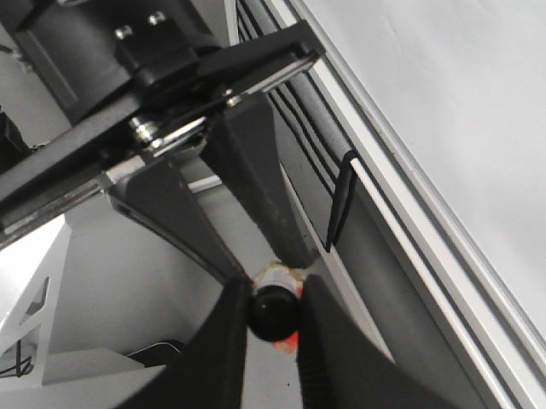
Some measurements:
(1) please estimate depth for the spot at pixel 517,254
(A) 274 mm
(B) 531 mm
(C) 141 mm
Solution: (A)
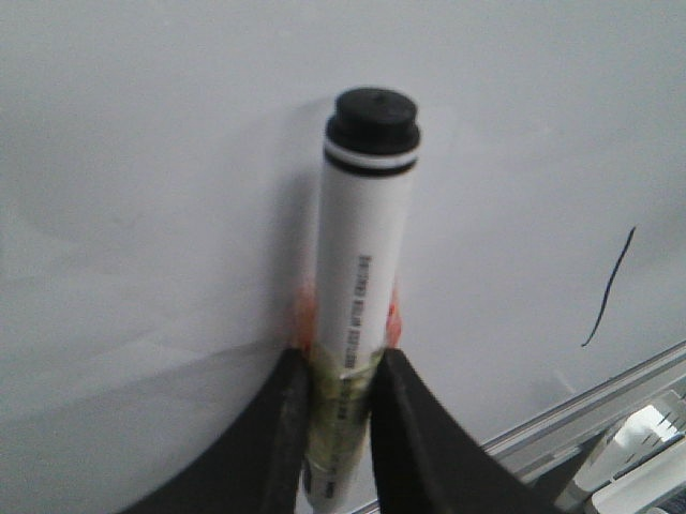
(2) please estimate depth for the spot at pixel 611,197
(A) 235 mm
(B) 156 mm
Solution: (B)
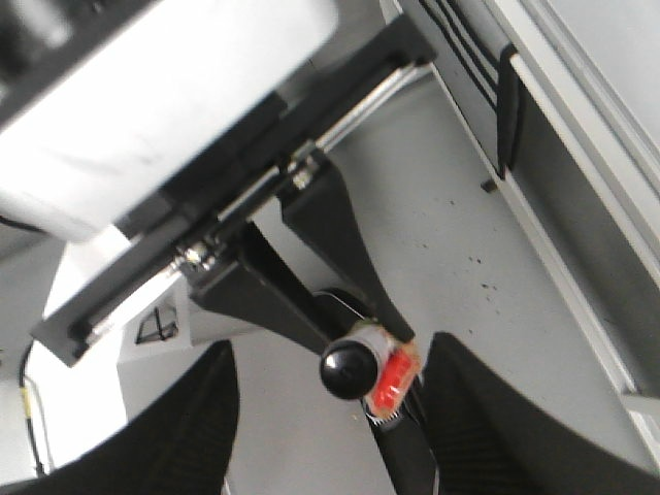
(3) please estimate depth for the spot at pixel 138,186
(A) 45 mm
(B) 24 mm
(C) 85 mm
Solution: (C)
